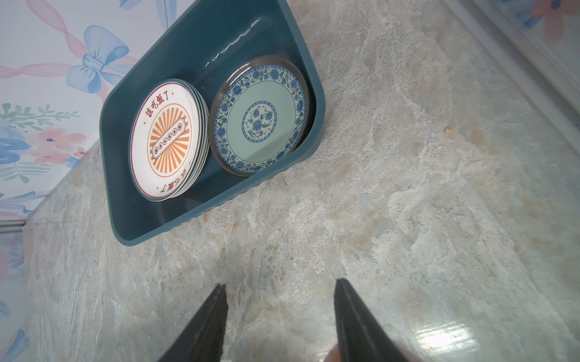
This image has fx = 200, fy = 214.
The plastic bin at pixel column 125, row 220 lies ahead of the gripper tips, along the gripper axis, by twenty centimetres.
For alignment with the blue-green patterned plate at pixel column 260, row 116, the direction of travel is left.
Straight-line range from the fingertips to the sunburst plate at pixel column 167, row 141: thirty-two centimetres.
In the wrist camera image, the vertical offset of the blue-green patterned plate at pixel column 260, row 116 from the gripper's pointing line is four centimetres up.
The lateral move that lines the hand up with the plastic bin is twenty-four centimetres left.
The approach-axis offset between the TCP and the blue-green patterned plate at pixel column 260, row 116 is twenty-two centimetres.
